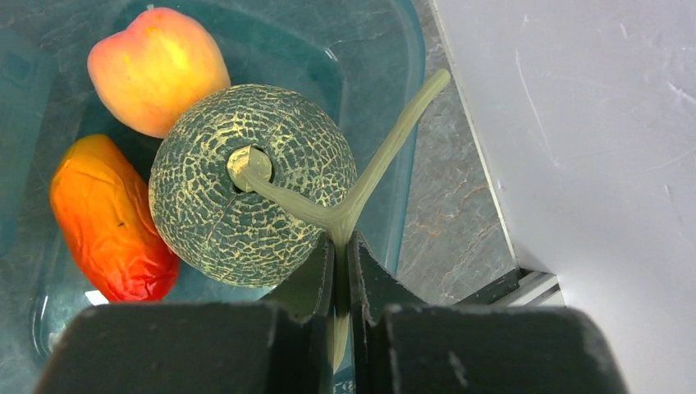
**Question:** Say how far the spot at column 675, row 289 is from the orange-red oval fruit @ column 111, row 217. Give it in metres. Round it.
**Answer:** 0.43 metres

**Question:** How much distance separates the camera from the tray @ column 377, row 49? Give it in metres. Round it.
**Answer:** 0.28 metres

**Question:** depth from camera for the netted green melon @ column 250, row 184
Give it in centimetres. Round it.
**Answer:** 15 centimetres

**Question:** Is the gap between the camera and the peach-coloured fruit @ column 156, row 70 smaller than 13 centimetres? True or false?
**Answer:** false

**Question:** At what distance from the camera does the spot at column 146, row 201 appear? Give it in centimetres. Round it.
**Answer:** 23 centimetres

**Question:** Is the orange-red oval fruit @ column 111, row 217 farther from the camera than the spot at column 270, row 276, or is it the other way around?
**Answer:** the orange-red oval fruit @ column 111, row 217

